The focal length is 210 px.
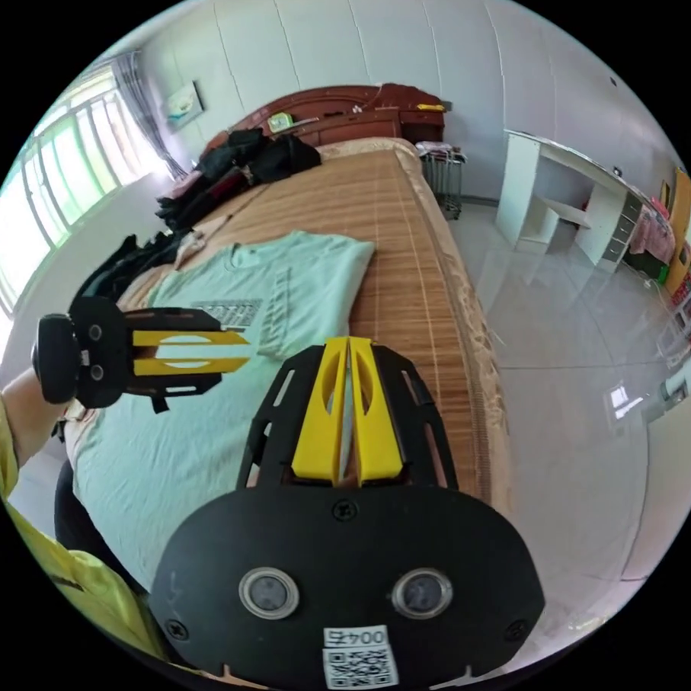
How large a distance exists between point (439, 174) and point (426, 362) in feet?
6.030

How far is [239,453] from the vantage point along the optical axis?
0.202m

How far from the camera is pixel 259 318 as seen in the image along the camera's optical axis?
1.047 feet

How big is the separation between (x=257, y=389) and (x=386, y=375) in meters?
0.204

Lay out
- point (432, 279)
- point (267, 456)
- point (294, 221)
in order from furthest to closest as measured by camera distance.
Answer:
1. point (294, 221)
2. point (432, 279)
3. point (267, 456)

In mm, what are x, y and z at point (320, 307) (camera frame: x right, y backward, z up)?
(-35, -292, 53)

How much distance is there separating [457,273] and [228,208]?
112.2 centimetres

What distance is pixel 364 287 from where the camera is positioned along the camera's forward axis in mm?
306

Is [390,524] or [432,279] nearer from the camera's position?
[390,524]

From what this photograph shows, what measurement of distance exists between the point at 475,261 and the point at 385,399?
138.3 cm

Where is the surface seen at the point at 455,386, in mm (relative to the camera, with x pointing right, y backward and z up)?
(113, -197, -42)

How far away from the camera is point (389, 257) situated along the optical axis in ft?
1.109

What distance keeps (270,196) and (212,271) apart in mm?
578

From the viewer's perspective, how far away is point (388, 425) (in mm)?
71

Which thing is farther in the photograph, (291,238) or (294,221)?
(294,221)

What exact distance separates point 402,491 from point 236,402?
0.248 metres

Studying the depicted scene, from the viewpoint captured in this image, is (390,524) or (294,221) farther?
(294,221)

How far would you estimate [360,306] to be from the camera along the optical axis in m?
0.286

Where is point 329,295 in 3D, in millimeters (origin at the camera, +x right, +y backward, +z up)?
(-22, -291, 69)

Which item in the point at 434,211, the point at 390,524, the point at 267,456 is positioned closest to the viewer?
the point at 390,524

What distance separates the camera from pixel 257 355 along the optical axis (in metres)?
0.276

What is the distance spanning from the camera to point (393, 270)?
0.316 m

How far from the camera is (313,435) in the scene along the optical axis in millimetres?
68
